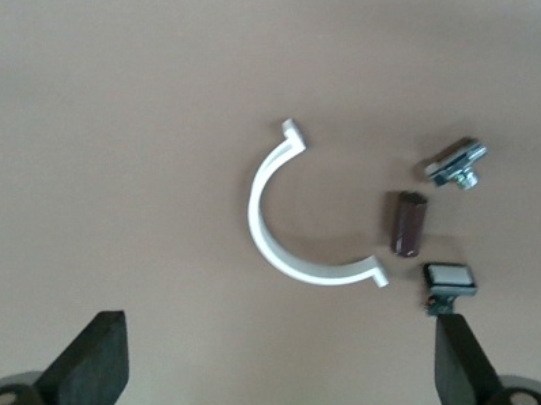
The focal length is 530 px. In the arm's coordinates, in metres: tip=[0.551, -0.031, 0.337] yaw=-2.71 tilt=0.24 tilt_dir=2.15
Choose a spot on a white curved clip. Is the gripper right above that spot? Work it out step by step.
White curved clip: at (314, 273)
Spot straight below the gripper: (288, 94)
Gap right in the image ≈ 0.020 m
Gap up in the image ≈ -0.188 m
Image right, in the arm's axes = (cos(yaw), sin(yaw)) = (cos(-2.71), sin(-2.71)) = (-0.908, -0.418)
Image up, in the arm's axes = (-sin(yaw), cos(yaw)) = (0.418, -0.908)
Move = gap right · image right + gap up · image up = 0.020 · (-0.908, -0.418) + (-0.188) · (0.418, -0.908) = (-0.097, 0.162) m
Target = tip + move = (0.551, -0.031) + (-0.097, 0.162) = (0.454, 0.131) m
Length of the move = √((-0.097)² + 0.162²) = 0.189 m
Lined up (within 0.02 m)? 0.189 ≥ 0.02, so no
